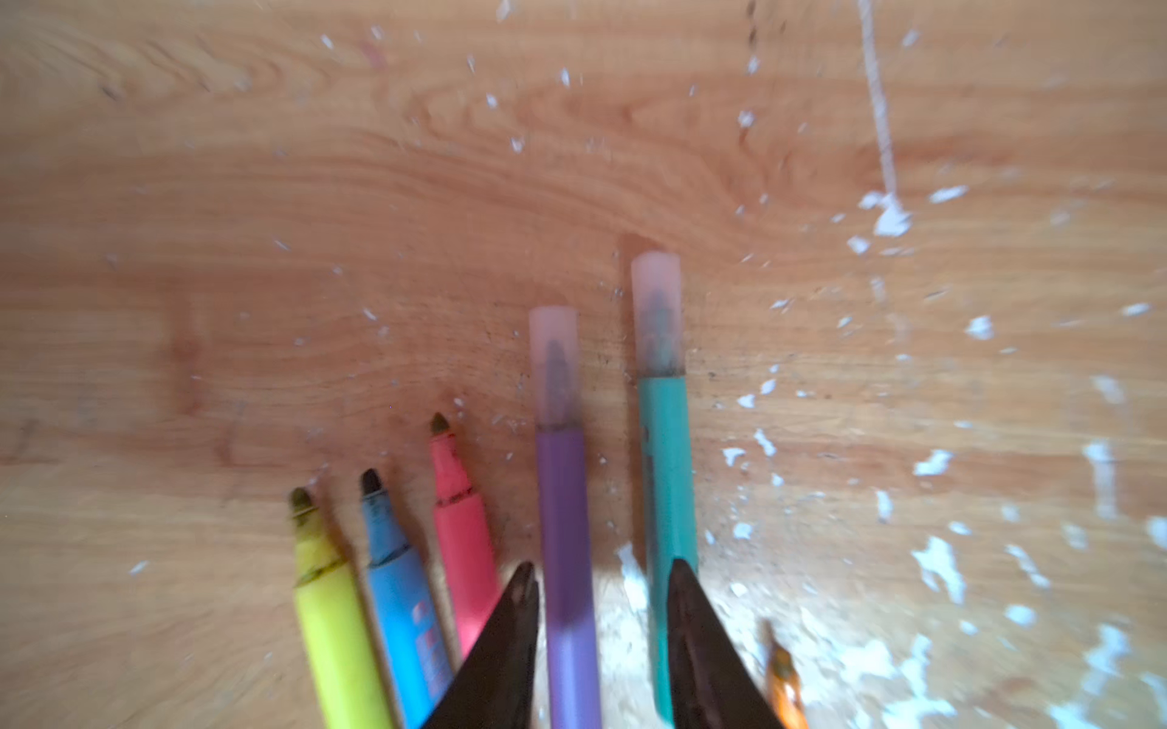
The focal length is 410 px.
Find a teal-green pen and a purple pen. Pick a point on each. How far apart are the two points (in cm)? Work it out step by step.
Teal-green pen: at (666, 459), depth ~ 12.3 cm
Purple pen: at (573, 669), depth ~ 12.1 cm
Offset across the image ~ 6.4 cm
Depth offset = 12.3 - 12.1 = 0.2 cm
Straight-line distance = sqrt(offset across the image**2 + depth offset**2) = sqrt(6.4**2 + 0.2**2) = 6.4 cm
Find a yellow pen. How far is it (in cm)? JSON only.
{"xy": [338, 646], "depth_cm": 12.1}
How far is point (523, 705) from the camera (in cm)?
8.5
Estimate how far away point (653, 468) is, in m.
0.12
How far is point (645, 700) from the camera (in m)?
0.13
